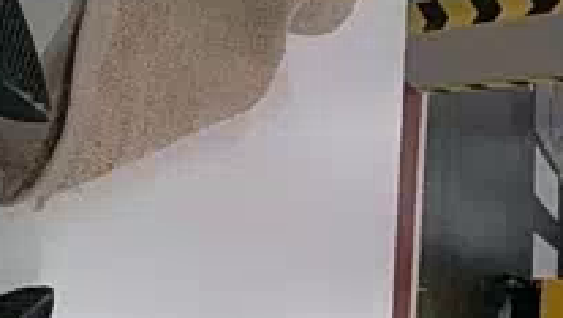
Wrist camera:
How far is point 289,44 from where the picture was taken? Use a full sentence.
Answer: The distance from the camera to point 289,44 is 15.5 inches.
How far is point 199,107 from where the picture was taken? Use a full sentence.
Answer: The distance from the camera to point 199,107 is 12.1 inches.
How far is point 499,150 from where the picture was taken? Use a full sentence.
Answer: The distance from the camera to point 499,150 is 189.7 inches.
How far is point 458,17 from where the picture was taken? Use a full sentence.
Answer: The distance from the camera to point 458,17 is 88.1 inches.
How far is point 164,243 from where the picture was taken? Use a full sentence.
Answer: The distance from the camera to point 164,243 is 11.3 inches.
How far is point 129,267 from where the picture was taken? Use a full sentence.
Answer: The distance from the camera to point 129,267 is 10.5 inches.
